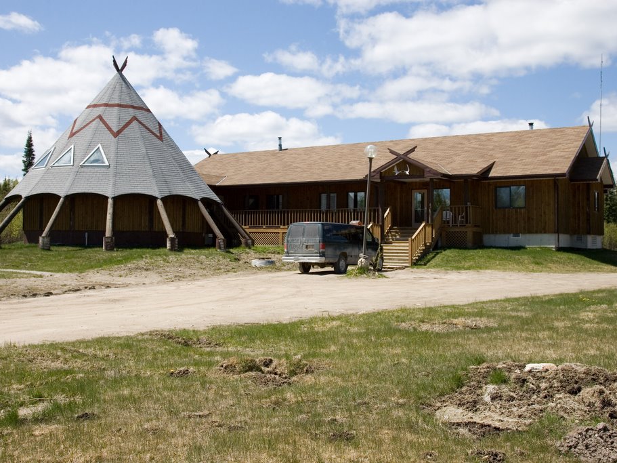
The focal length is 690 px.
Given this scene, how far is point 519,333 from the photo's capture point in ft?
37.8

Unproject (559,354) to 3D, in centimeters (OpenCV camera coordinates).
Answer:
(346, 169, 956)

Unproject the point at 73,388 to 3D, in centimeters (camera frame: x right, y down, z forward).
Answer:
(-270, 180, 793)

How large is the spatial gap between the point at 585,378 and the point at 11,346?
26.0 ft

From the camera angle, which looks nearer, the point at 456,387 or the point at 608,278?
the point at 456,387

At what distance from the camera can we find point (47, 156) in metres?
39.1

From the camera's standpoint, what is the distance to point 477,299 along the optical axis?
17.6m

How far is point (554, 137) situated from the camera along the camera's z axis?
37599mm

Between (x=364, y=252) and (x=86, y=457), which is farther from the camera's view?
(x=364, y=252)

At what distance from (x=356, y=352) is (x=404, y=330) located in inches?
85.2

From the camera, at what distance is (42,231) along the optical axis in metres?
37.3

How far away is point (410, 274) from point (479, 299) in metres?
10.2

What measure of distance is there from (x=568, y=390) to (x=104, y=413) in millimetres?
4761

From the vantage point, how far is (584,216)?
3730cm

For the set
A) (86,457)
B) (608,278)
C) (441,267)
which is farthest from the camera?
(441,267)

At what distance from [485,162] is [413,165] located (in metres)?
4.28

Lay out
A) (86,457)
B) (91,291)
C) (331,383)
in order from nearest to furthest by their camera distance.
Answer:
1. (86,457)
2. (331,383)
3. (91,291)

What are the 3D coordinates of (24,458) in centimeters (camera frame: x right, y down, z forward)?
(-241, 193, 586)

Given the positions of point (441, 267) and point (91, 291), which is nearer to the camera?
point (91, 291)

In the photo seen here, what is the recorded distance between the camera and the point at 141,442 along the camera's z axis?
618 cm

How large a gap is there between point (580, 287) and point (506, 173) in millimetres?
13196

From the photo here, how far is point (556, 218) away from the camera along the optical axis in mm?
33746

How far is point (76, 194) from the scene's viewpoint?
35.5m
